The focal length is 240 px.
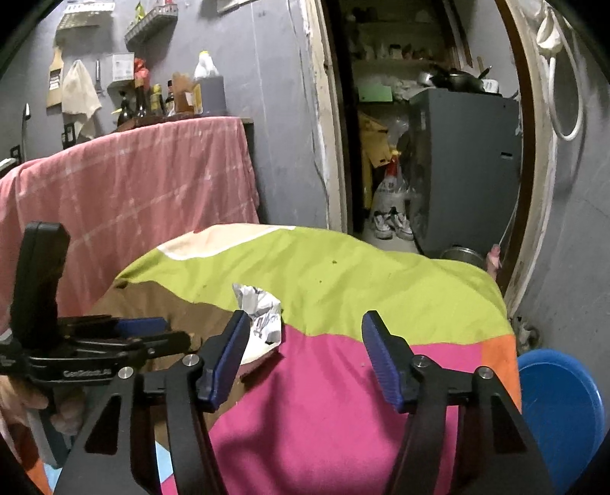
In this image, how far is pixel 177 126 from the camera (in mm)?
374

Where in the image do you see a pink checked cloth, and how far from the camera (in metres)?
[152, 182], 0.347 metres

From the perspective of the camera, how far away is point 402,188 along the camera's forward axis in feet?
4.60

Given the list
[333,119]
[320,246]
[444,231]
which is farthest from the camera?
[444,231]

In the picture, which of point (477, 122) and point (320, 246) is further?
point (477, 122)

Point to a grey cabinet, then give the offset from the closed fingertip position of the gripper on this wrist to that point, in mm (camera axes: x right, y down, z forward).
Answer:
(465,163), offset (689, -419, 634)

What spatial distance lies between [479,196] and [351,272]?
0.95 metres

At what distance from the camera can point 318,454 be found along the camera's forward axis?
3.87 inches

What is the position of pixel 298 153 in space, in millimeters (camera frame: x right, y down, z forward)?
(-12, -297, 650)

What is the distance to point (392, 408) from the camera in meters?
0.12

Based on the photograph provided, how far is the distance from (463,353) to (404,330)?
0.05 metres

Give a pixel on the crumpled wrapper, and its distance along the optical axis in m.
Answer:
[261,316], 0.197 m

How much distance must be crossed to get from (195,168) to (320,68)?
439 mm

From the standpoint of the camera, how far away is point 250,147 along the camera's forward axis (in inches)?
26.62

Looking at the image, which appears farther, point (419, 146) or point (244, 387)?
point (419, 146)

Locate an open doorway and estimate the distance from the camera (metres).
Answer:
(419, 133), 0.937 metres

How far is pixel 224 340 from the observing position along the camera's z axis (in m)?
0.09

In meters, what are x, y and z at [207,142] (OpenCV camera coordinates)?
(-0.219, -0.255, 0.461)

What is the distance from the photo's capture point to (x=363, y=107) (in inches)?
56.93

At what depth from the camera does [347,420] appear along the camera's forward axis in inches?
4.54

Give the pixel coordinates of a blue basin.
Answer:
(560, 410)

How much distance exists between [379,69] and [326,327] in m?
1.93
